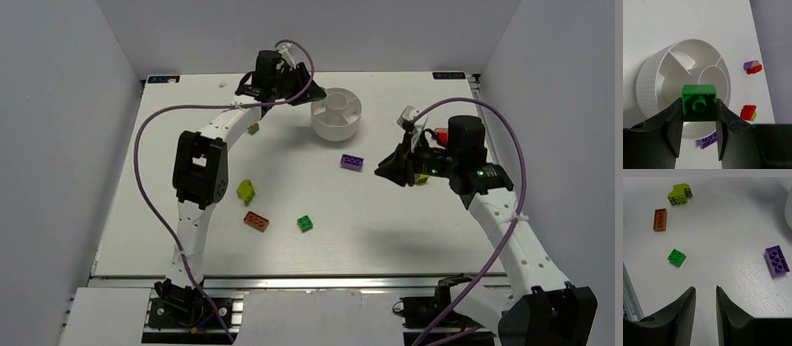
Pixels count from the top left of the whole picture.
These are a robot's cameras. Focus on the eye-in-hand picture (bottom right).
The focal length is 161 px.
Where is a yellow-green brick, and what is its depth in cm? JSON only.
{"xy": [679, 194], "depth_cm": 42.4}
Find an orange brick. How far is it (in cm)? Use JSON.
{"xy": [660, 219], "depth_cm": 44.2}
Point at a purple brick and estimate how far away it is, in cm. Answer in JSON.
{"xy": [777, 259], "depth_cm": 34.7}
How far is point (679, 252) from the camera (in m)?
0.384
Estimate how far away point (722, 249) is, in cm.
39.2
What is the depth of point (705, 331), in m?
0.342
